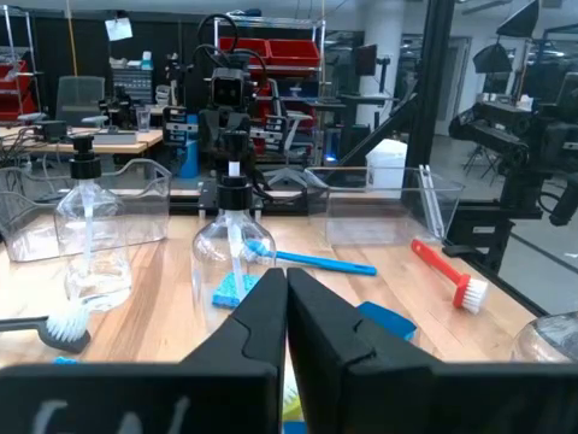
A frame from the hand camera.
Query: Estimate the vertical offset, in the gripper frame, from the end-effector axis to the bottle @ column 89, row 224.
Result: down: 87 millimeters
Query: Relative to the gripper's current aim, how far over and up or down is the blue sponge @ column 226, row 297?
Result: left: 31 millimeters; down: 110 millimeters
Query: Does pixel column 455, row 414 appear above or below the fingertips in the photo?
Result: below
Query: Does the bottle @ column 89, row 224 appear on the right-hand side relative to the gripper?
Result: no
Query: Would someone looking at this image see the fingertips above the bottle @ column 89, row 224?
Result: no
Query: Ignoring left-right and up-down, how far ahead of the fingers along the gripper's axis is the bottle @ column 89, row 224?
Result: 280 millimeters
